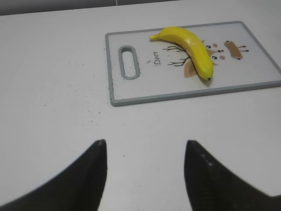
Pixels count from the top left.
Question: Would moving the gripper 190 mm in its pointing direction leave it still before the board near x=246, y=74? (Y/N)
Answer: Y

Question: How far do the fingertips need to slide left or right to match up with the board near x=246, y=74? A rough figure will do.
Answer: 21 cm to the right to line up with the board near x=246, y=74.

